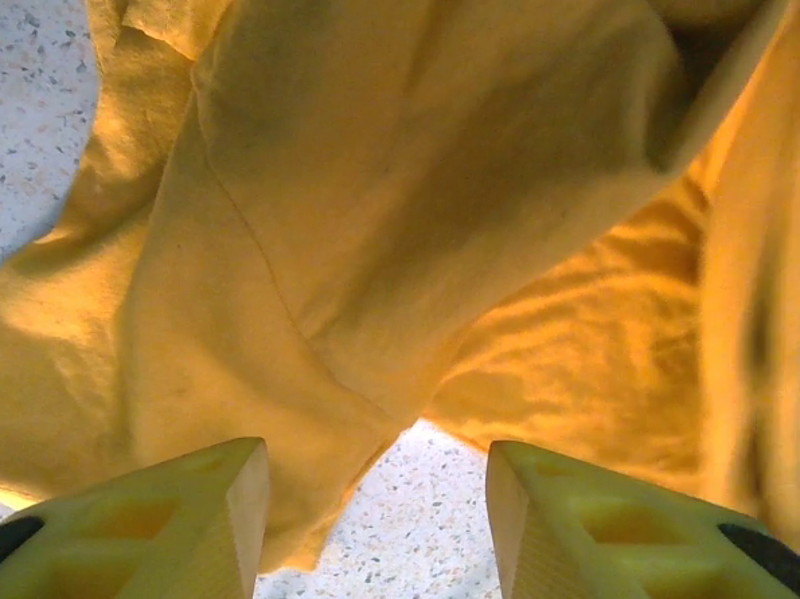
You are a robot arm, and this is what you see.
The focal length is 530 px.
Question: Tell me how far the end effector's fingertips are from the yellow cloth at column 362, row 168. [meters] Roughly is fine. Return JSON.
Answer: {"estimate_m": 0.10}

